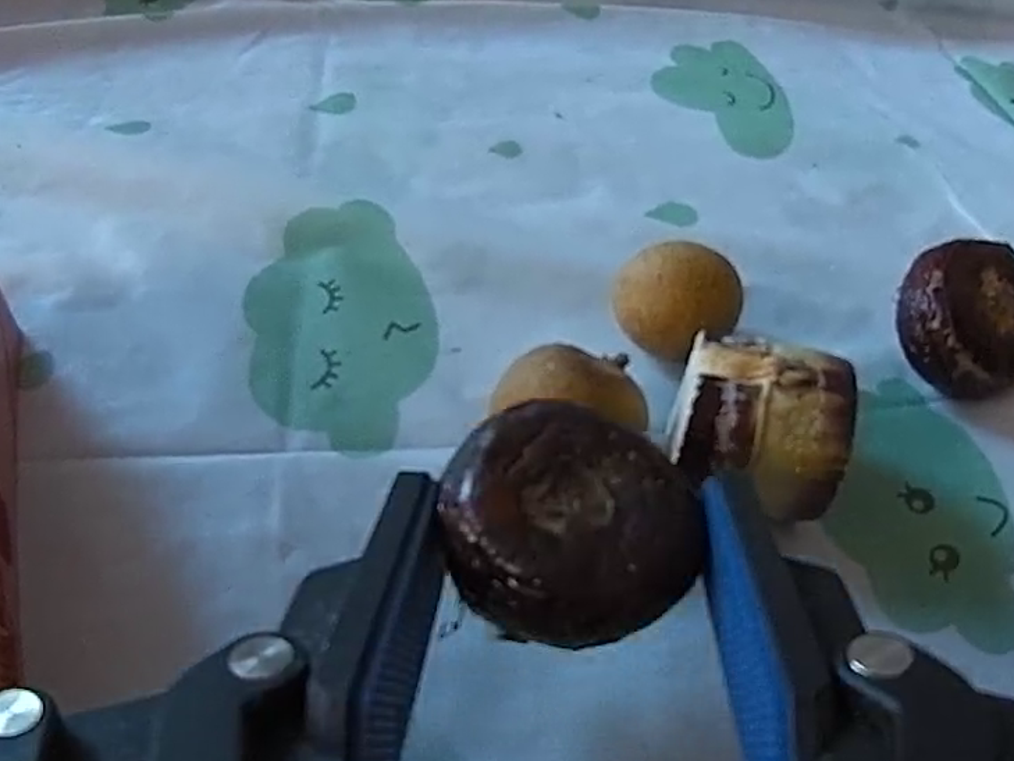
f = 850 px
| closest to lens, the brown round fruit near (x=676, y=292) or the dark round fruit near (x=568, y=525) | The dark round fruit |
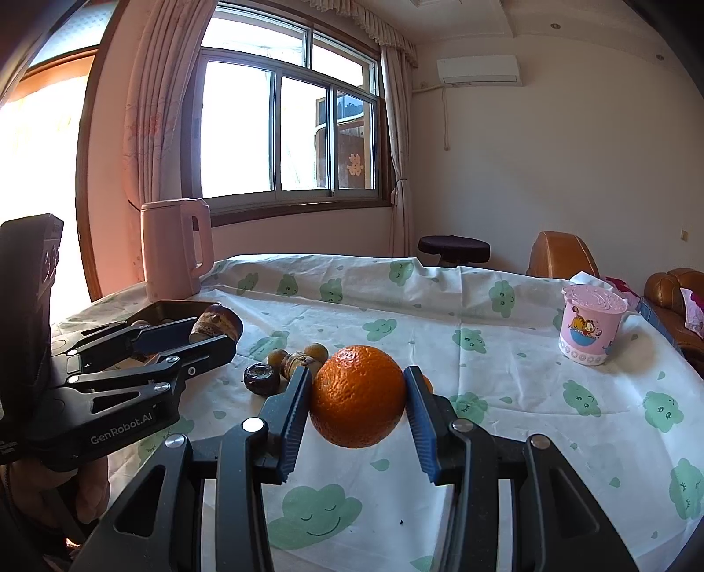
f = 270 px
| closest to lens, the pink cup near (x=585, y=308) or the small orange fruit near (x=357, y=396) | The small orange fruit |
